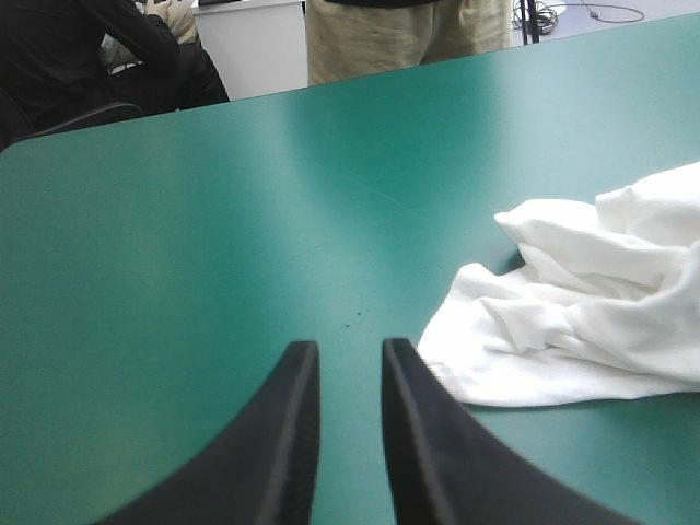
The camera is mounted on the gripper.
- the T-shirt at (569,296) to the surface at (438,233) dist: 4.5 inches
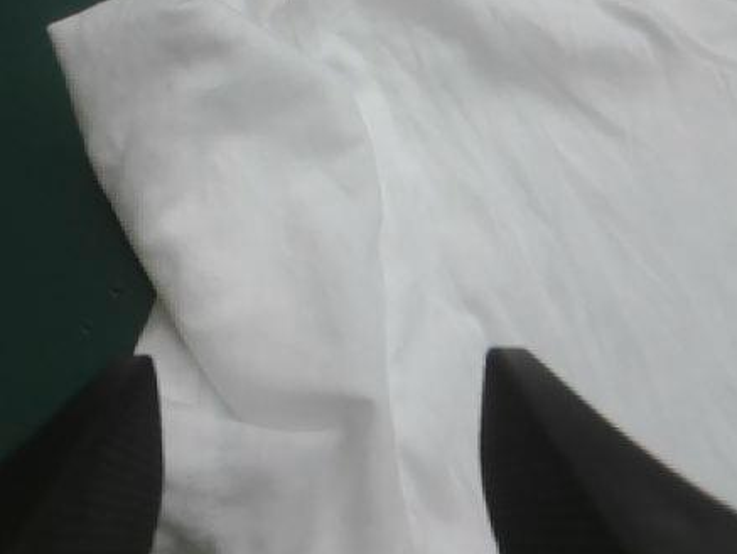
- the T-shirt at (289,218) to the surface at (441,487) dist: 3.4 inches
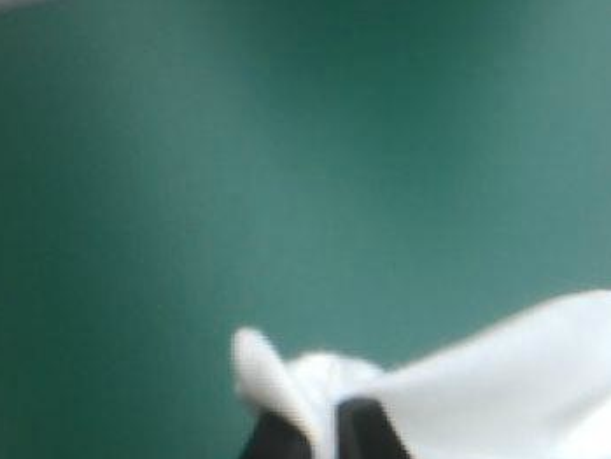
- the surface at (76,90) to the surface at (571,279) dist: 12.1 inches
